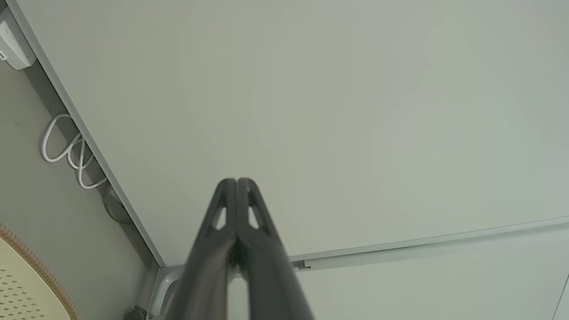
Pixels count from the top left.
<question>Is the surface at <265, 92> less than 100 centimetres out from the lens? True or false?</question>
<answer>true</answer>
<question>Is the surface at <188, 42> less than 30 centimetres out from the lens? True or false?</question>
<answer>false</answer>
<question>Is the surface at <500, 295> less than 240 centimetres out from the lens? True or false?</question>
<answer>true</answer>
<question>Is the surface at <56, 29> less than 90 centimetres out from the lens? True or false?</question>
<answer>true</answer>
